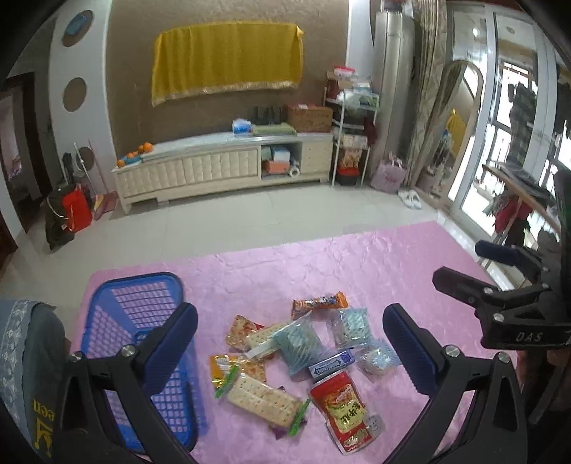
- Q: distance between the cracker pack @ (264, 396) and the small blue box @ (332, 362), in cm? Leave out the unit.
= 11.5
- Please report the distance between the lens and the red pouch @ (343, 410). Answer in cm. Leave out the unit.
= 23.3
- Could you work out the distance between the red pouch @ (343, 410) and the blue plastic basket @ (118, 307), in cm? Leave out the unit.
= 39.1
- How far does the cracker pack @ (264, 396) lie from the point of view of this shot, in cm? Leave out the unit.
= 25.1
- What's the range from the camera to the orange bar @ (319, 303), in cm? Leave out the unit.
= 37.7
